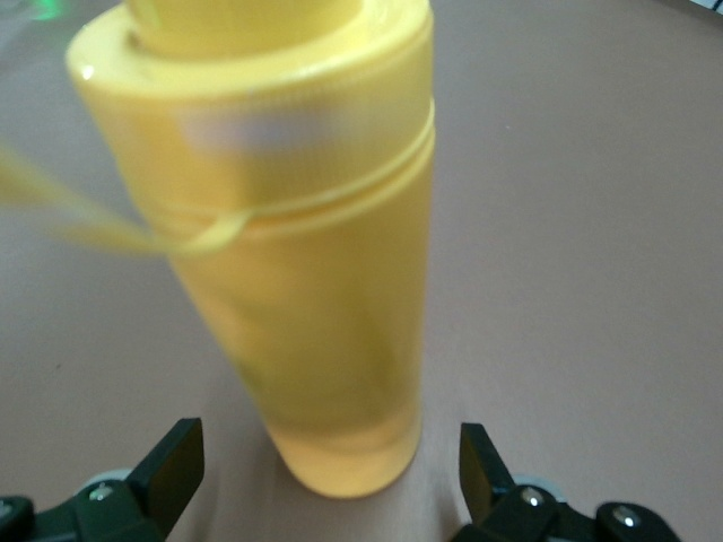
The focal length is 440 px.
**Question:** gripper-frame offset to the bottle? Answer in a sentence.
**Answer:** Head 0.4 cm to the left, 9.5 cm up and 8.7 cm back.

